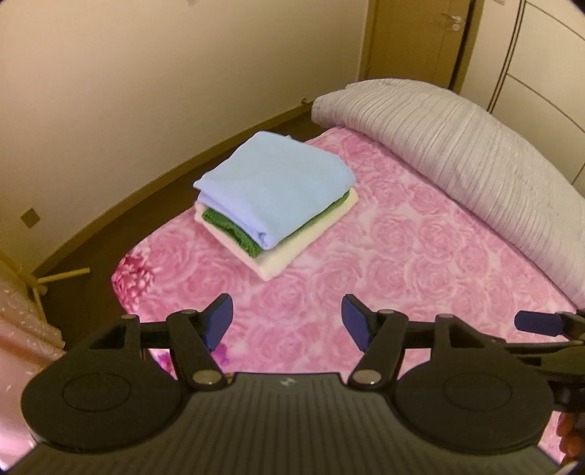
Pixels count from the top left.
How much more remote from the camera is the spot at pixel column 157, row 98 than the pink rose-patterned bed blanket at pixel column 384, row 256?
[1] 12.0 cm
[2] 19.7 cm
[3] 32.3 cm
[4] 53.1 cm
[4]
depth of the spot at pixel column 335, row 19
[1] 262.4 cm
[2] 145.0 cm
[2]
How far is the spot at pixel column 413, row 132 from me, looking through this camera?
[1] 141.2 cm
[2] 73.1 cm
[2]
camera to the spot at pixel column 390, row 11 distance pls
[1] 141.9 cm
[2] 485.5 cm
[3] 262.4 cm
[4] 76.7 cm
[1]
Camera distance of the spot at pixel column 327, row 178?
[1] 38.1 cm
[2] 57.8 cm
[2]
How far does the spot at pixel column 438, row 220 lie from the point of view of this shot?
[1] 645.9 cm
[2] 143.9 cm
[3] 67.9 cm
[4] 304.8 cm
[3]
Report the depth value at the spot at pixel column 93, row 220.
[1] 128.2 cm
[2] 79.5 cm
[1]
